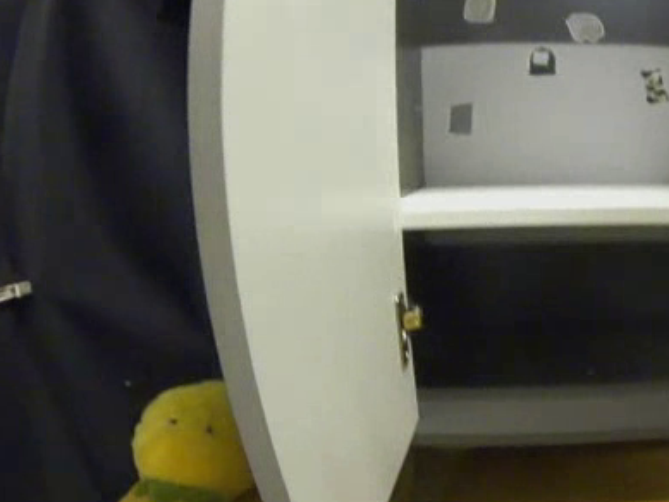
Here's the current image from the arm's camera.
[INFO] the yellow plush toy at (188,449) vs the dark bottom shelf at (635,406) farther: yellow plush toy
[INFO] the point at (546,348) depth value (inches): 22.1
[INFO] the point at (245,310) distance to camera (inches): 7.8
[INFO] greater camera distance (the point at (623,110), the point at (272,360)): point at (623,110)
[INFO] estimated 3D distance, the yellow plush toy at (188,449) to the dark bottom shelf at (635,406) (inches): 17.4
[INFO] the point at (253,341) depth from viewpoint (inches): 8.0
[INFO] the point at (630,434) camera distance (inches): 14.4
